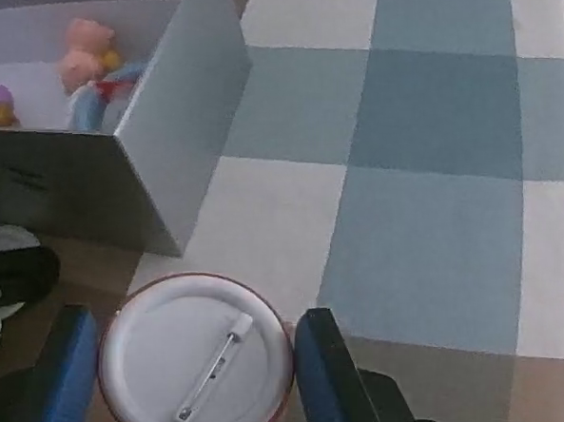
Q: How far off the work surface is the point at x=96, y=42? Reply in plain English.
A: Its height is 2.3 centimetres.
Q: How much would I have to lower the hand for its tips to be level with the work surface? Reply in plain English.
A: The tips are 4.8 centimetres up.
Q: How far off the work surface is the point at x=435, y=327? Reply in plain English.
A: It's 0.0 centimetres up.
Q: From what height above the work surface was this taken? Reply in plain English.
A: The camera is at 16.7 centimetres.
